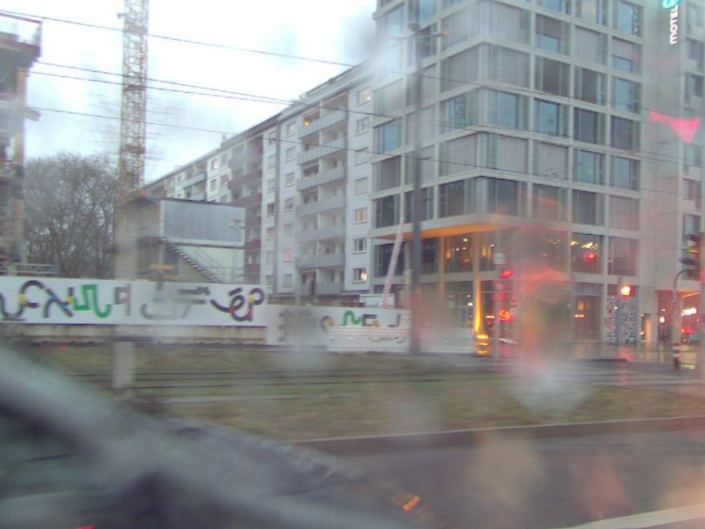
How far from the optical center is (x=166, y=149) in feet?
32.5

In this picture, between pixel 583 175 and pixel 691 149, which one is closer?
pixel 583 175

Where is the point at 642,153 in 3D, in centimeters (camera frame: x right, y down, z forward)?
(2396, -878, 6355)

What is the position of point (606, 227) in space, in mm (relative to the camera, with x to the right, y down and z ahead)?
(20365, -2772, 61048)

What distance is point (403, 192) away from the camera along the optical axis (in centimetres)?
6167

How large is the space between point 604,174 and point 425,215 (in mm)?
14991

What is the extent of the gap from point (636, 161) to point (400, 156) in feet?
64.7

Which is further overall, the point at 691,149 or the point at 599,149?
the point at 691,149

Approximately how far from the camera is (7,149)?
1556 inches

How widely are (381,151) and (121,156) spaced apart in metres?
55.4

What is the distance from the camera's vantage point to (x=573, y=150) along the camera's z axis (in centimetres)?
5948

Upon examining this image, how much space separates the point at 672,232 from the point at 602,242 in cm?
650

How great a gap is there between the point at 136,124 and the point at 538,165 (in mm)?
50943

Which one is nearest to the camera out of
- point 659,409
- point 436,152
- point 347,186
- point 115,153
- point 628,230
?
point 115,153

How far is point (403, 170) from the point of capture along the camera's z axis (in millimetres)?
61522

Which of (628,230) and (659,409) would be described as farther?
(628,230)

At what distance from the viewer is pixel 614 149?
62.0 m

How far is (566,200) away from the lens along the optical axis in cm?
5863

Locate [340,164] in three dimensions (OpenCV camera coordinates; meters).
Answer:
(-1.40, -9.95, 78.52)

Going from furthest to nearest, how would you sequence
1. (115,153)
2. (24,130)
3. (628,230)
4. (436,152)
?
(628,230) → (436,152) → (24,130) → (115,153)

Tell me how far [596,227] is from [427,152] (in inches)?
587

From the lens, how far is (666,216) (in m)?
62.9

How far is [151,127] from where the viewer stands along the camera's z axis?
9996 millimetres
